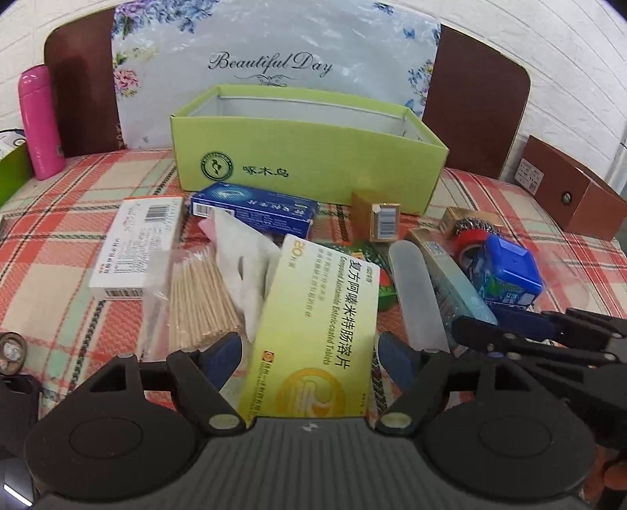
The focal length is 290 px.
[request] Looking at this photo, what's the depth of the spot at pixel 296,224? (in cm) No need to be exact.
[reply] That's 24 cm.
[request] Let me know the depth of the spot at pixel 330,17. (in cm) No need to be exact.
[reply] Roughly 29 cm from the viewpoint.
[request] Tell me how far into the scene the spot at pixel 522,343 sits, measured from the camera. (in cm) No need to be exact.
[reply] The spot at pixel 522,343 sits about 11 cm away.
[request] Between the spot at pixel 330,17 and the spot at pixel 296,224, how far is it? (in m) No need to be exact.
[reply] About 0.31 m apart.
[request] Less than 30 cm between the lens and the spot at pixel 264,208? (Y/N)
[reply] Y
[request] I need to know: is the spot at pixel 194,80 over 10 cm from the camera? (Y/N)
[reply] Y
